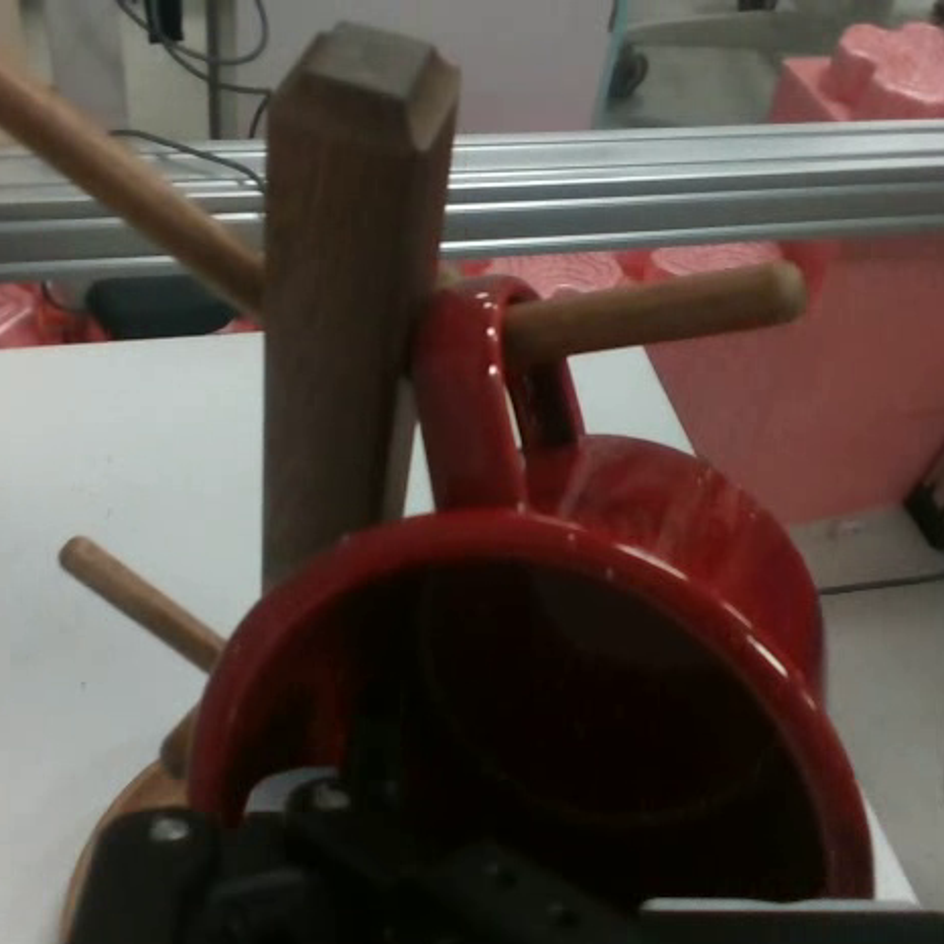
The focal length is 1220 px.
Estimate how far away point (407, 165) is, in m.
0.166
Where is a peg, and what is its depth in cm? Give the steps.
Location: (658, 309)
Opposite edges: (506, 337), (805, 288)
Span in pixels = √((805 − 506)² + (337 − 288)²) = 303 px
True span ≈ 4.4 cm
Depth = focal length × true span / span in pixels = 1220 × 4.4 / 303 = 17.7 cm
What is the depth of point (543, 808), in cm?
25.0
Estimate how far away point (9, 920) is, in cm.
40.9
